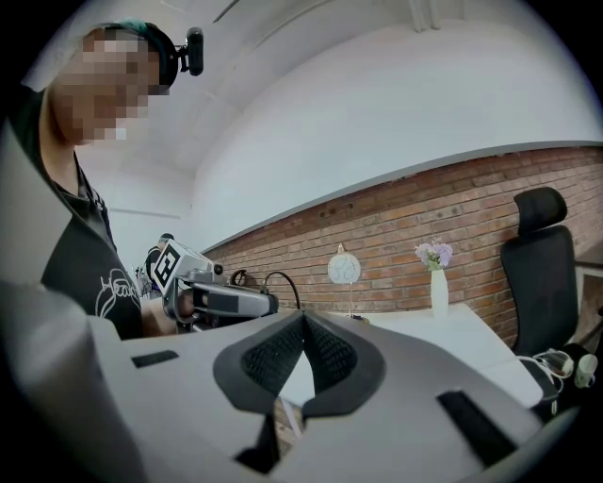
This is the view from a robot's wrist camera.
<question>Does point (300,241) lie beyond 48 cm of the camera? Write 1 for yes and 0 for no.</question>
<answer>1</answer>
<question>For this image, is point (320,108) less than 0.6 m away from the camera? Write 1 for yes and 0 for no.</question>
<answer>0</answer>
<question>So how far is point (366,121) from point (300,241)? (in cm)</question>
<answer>Roughly 87 cm.</answer>
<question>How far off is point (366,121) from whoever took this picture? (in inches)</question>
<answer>Roughly 24 in.</answer>
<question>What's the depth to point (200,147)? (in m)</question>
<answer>Roughly 1.82 m.</answer>
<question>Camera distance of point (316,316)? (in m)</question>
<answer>Roughly 0.10 m.</answer>
